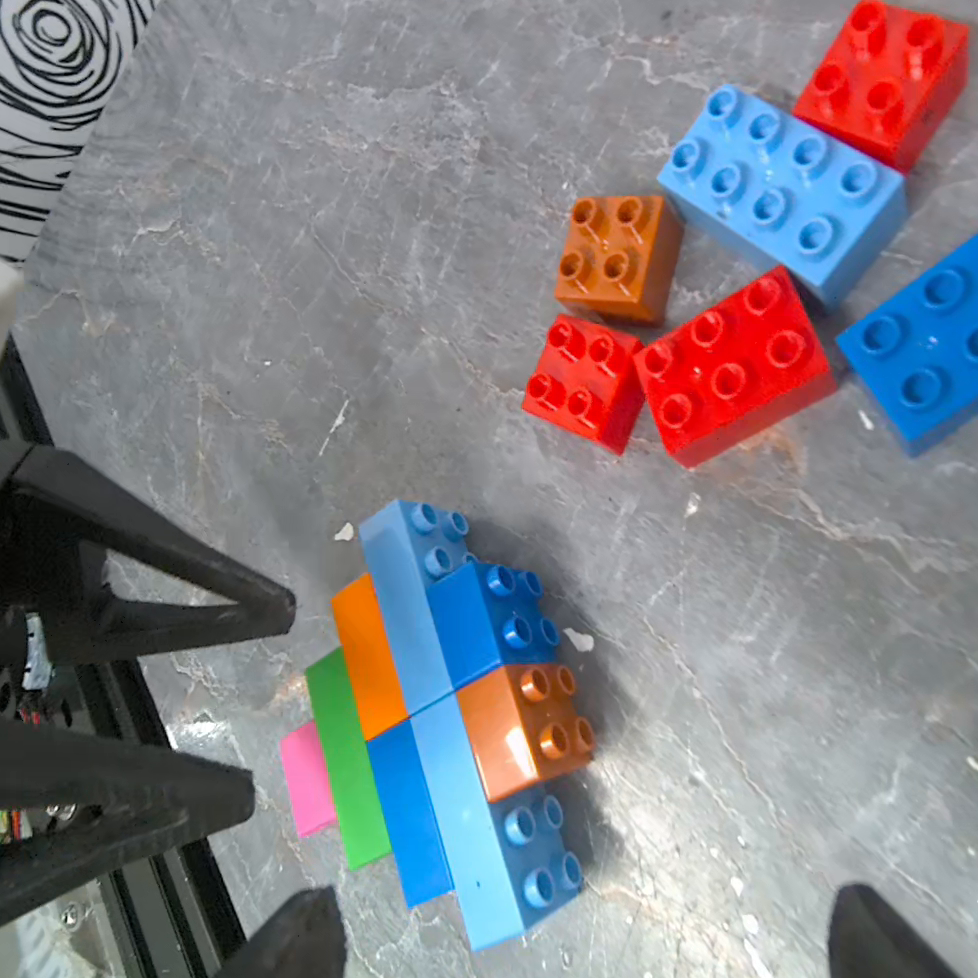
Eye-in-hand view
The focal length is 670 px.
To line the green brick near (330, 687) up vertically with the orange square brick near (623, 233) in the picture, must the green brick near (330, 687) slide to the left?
no
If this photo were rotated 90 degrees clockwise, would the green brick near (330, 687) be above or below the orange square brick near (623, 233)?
above
